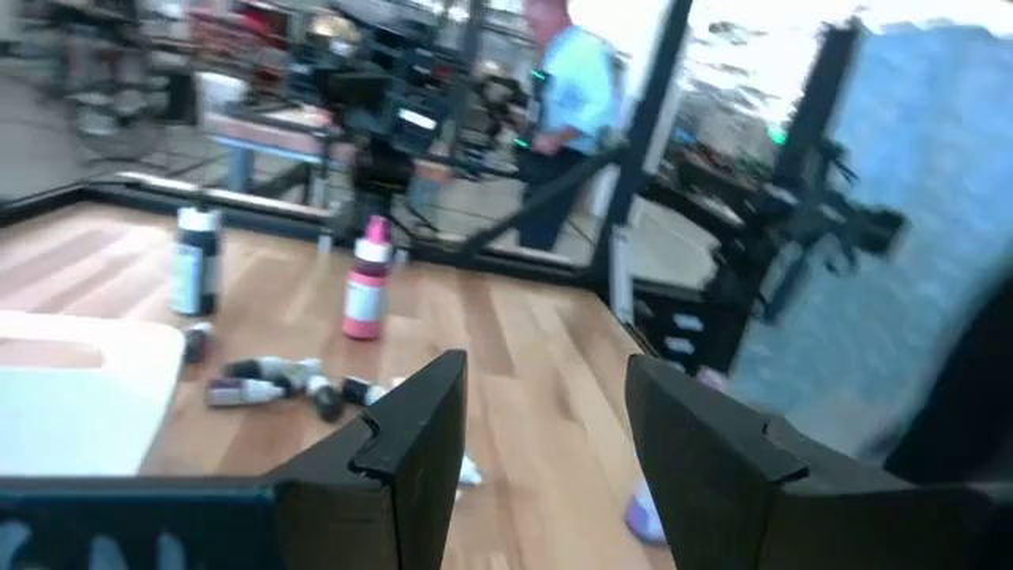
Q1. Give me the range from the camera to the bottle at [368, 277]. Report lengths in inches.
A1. Approx. 19.1 in.

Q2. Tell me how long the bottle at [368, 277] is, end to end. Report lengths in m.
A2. Approx. 0.123 m.

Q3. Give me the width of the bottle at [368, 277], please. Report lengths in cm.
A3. Approx. 3.6 cm.

